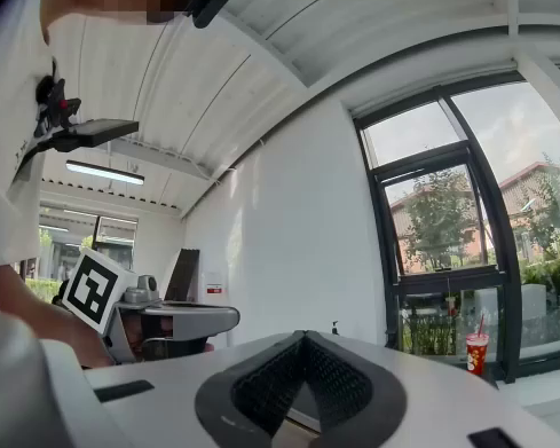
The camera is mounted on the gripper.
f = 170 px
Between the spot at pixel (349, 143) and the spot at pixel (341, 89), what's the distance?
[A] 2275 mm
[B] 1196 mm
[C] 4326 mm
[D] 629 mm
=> D
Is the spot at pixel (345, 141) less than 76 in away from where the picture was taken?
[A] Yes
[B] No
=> A
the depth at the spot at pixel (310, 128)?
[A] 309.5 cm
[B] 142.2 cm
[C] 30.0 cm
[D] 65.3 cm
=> B
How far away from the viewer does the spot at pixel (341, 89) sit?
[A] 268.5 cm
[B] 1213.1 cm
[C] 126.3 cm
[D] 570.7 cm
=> C
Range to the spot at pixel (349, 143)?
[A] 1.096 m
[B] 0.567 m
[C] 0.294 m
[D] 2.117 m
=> A
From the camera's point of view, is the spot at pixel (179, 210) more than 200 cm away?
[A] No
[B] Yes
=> B
